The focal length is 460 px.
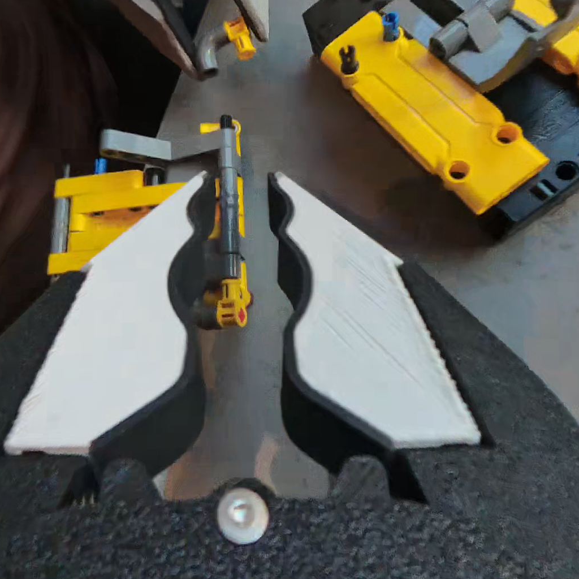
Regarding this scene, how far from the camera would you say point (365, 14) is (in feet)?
0.496

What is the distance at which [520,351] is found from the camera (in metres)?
0.151

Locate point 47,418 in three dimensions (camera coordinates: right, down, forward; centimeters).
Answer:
(-3.6, 1.8, 6.6)

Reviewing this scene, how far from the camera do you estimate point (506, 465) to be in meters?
0.068

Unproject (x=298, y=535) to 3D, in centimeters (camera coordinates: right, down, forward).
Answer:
(0.0, 2.6, 5.5)

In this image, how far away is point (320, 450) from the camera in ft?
0.257

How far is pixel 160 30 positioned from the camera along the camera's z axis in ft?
0.510

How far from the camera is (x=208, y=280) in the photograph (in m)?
0.155

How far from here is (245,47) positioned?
15.5 cm

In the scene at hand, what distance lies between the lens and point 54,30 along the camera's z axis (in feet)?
0.907

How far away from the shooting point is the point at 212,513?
55mm

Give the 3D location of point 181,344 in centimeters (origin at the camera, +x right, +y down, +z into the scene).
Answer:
(-1.9, 0.9, 7.9)
